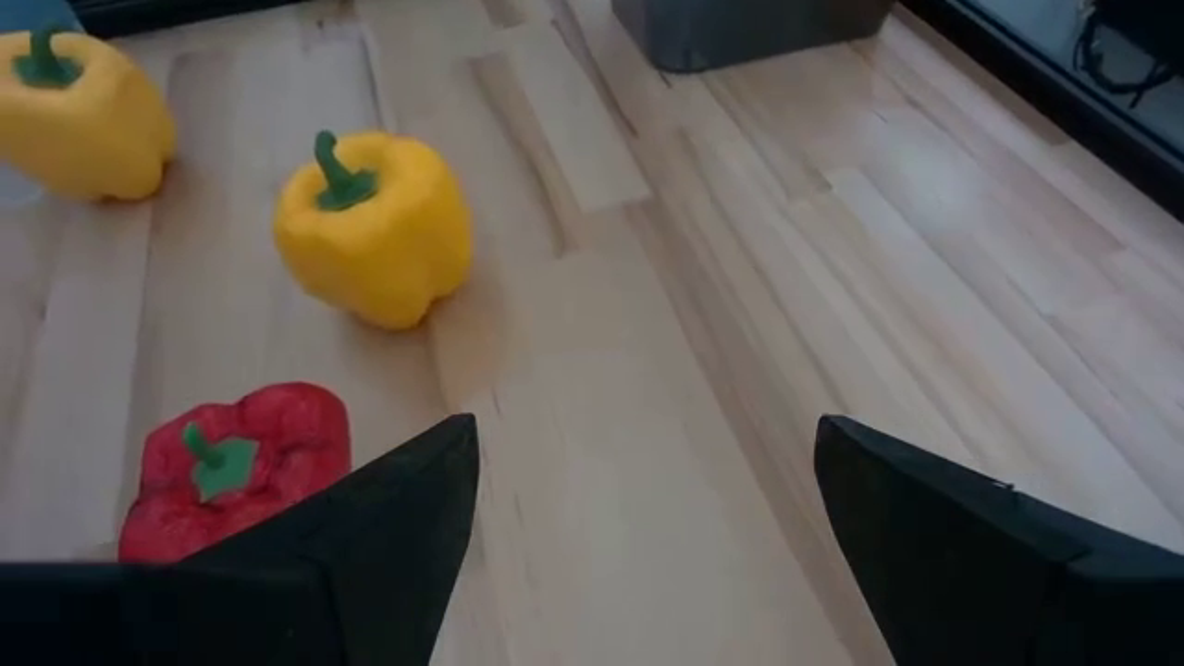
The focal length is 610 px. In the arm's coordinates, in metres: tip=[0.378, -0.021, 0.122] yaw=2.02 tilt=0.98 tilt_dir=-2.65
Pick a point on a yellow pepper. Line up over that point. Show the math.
Yellow pepper: pixel (87, 132)
Going straight down, the gripper lands at: (648, 600)
Error right in the picture: about -0.274 m
Error up in the picture: about 0.208 m
Picture right, in the arm's axes = (cos(yaw), sin(yaw)) = (cos(2.02), sin(2.02)) = (-0.434, 0.901)
Picture up, in the arm's axes = (-sin(yaw), cos(yaw)) = (-0.901, -0.434)
Move = error right * picture right + error up * picture up = -0.274 * (-0.434, 0.901) + 0.208 * (-0.901, -0.434) = (-0.068, -0.337) m
Goal = tip + move = (0.378, -0.021) + (-0.068, -0.337) = (0.310, -0.358) m
Length of the move = sqrt((-0.068)^2 + (-0.337)^2) = 0.344 m
Lined up to begin with (within 0.02 m)? 0.344 >= 0.02, so no
